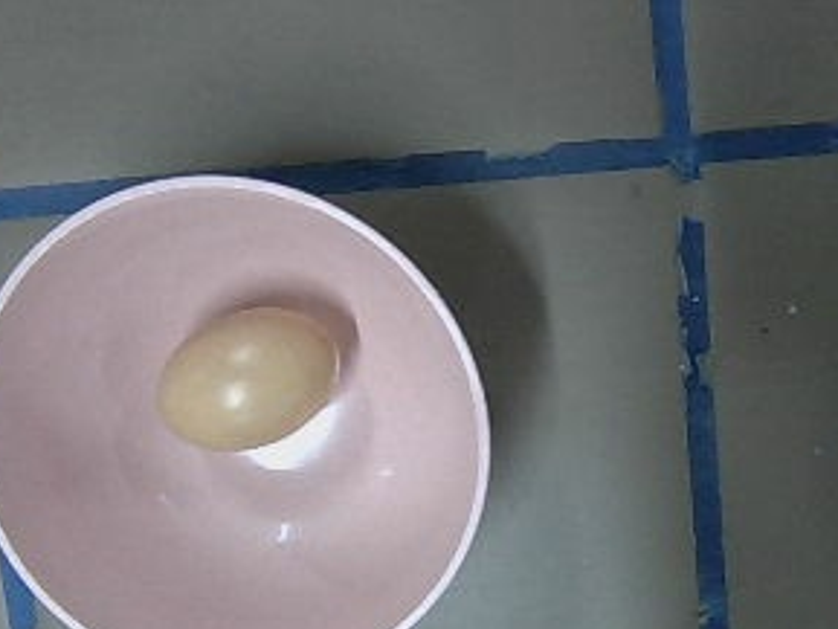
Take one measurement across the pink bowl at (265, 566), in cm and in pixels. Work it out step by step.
Actual size ~ 15.1 cm
Edge pixels: (39, 244), (417, 621)
Size in pixels = sqrt((417 - 39)**2 + (621 - 244)**2) = 534 px
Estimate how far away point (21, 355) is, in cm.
37.7
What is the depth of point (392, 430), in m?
0.436
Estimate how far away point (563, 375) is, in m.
0.441
